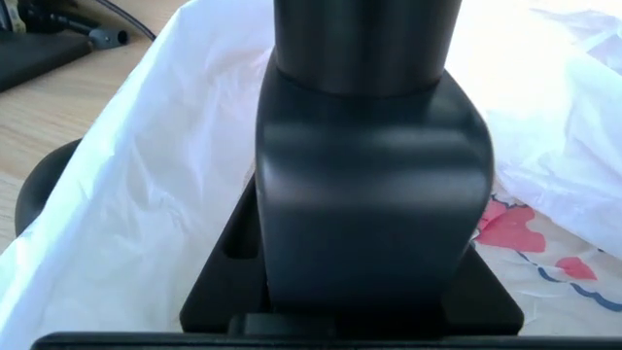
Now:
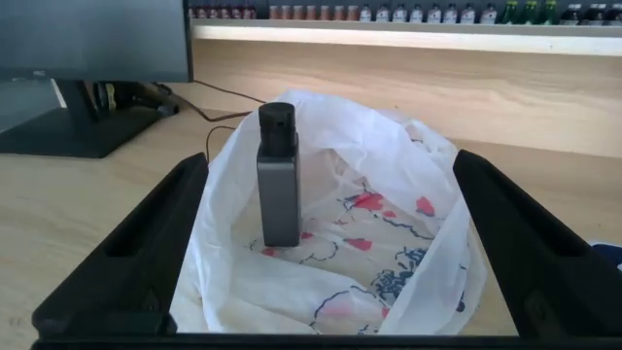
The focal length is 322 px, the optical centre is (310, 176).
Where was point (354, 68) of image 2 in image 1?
out of view
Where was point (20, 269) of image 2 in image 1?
out of view
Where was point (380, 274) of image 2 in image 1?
out of view
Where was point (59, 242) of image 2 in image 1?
out of view
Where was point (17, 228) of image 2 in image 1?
out of view
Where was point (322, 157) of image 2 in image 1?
hidden
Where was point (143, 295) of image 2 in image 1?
on the gripper
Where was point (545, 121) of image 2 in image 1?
out of view
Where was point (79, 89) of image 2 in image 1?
out of view
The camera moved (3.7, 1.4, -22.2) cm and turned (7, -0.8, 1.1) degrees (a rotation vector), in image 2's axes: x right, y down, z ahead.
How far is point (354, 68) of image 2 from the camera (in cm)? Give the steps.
Match in image 1: out of view, so can't triangulate
Estimated depth ≈ 53.2 cm
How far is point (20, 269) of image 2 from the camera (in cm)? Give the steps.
Match in image 1: out of view, so can't triangulate
Estimated depth ≈ 30.4 cm
